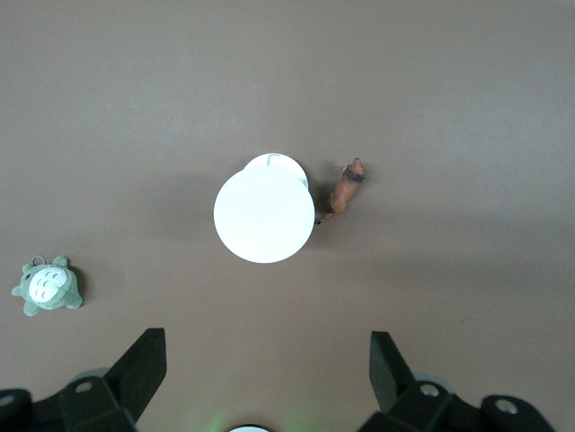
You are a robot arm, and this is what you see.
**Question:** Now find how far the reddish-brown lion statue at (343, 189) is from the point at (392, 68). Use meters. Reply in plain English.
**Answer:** Taking depth into account, the point at (392, 68) and the reddish-brown lion statue at (343, 189) are 0.222 metres apart.

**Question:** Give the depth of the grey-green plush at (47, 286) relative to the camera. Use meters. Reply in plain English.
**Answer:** From where the picture was taken, the grey-green plush at (47, 286) is about 0.599 metres away.

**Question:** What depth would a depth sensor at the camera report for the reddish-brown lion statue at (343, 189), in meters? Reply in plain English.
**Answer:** Looking through the camera, the reddish-brown lion statue at (343, 189) is about 0.562 metres away.

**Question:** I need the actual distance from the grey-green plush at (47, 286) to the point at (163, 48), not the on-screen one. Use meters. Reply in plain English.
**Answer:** In the real scene, the grey-green plush at (47, 286) and the point at (163, 48) are separated by 0.456 metres, point to point.

